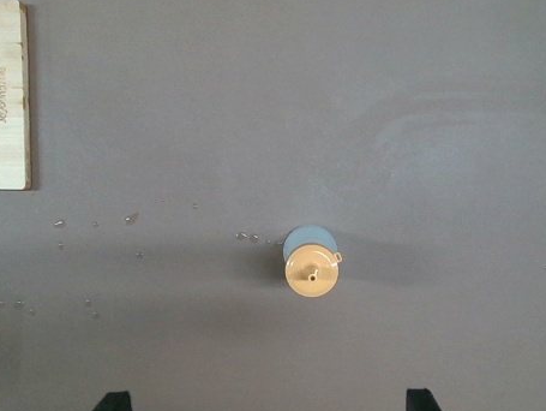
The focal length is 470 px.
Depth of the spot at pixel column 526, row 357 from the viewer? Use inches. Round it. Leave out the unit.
24

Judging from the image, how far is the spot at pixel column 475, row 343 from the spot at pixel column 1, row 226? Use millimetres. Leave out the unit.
659

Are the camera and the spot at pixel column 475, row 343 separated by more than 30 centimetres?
yes

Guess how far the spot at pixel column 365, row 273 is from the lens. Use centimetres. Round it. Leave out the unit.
61

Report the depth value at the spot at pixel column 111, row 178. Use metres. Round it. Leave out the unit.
0.63

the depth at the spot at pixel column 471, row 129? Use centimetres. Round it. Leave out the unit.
60

